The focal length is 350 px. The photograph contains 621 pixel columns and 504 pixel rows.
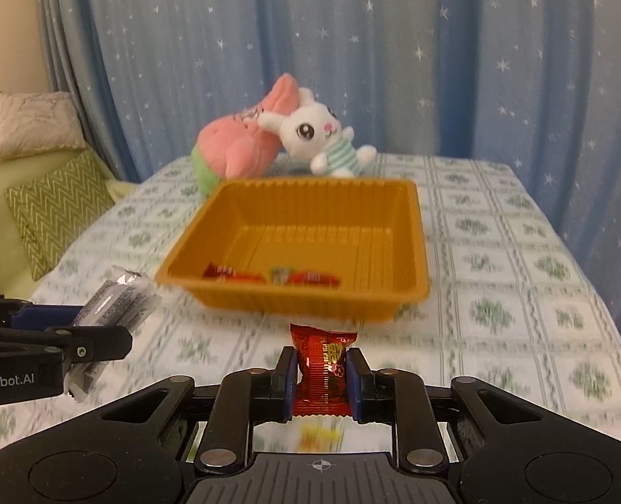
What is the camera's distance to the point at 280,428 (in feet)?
0.868

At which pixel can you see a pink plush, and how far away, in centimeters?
(237, 149), 52.7 centimeters

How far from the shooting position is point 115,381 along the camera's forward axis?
12.17 inches

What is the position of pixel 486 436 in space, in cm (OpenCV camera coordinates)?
(3.5, 3.7, 5.7)

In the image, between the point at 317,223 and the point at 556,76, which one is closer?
the point at 317,223

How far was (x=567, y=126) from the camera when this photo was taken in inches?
23.69

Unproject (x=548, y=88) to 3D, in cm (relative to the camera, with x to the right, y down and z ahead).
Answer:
(49.9, -35.7, 56.5)

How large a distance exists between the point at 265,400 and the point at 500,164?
76.0 cm

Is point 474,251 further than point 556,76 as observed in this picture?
No

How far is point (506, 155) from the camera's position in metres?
0.691

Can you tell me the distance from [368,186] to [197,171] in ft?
0.982

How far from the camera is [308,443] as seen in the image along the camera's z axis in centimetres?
24.8

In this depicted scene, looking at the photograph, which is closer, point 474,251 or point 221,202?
point 474,251

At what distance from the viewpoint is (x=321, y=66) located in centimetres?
76.8

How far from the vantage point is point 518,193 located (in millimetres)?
542

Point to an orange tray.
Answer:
(275, 297)

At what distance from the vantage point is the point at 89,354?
133 mm

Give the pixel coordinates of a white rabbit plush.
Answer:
[317, 139]

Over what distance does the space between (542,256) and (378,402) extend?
0.432 m

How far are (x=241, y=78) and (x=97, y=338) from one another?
2.992ft
